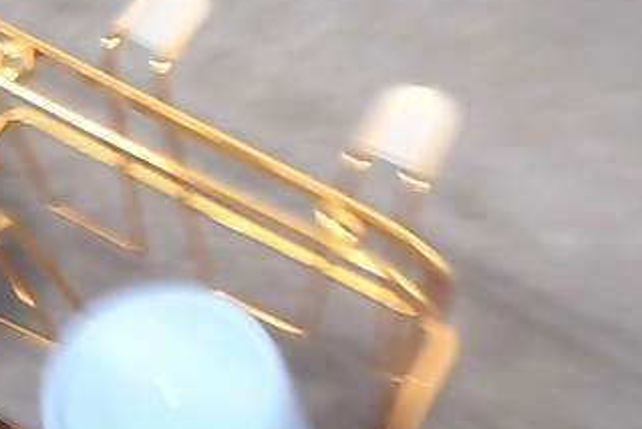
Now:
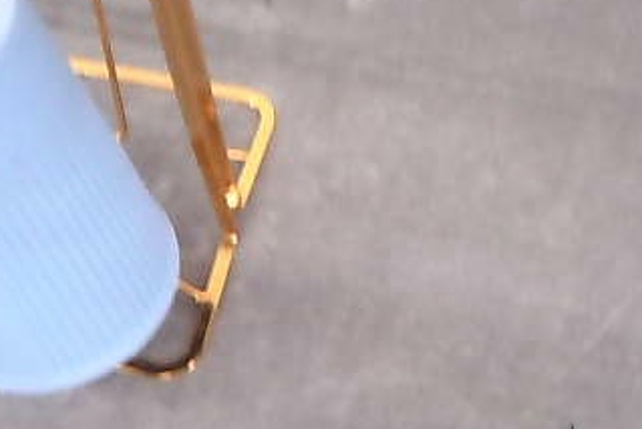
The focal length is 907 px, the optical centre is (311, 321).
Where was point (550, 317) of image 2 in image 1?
out of view
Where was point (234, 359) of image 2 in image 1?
out of view
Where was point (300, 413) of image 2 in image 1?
out of view
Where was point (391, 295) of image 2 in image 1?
out of view
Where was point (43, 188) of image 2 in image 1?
out of view
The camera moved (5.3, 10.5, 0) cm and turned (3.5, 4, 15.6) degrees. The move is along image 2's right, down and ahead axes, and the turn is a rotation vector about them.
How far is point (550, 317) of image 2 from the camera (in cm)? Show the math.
In image 1: out of view, so can't triangulate
Depth ≈ 32.4 cm
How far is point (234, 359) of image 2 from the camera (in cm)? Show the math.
In image 1: out of view, so can't triangulate
Depth ≈ 32.2 cm
